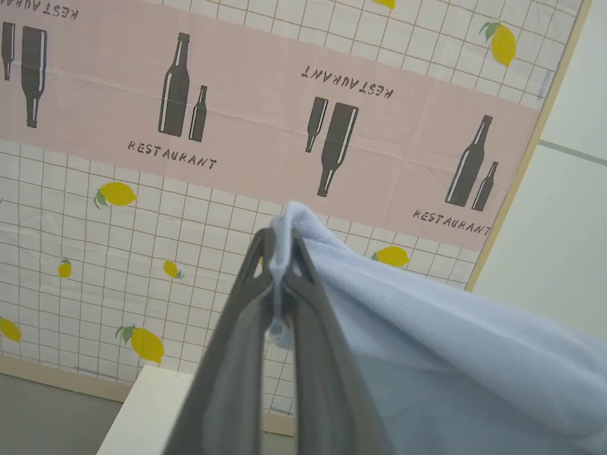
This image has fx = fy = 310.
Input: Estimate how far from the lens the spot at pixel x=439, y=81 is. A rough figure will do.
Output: 0.61 metres
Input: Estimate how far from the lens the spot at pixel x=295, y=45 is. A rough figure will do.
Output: 0.55 metres
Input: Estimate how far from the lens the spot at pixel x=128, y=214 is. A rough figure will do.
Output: 0.61 metres
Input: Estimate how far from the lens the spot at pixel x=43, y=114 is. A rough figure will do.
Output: 0.53 metres
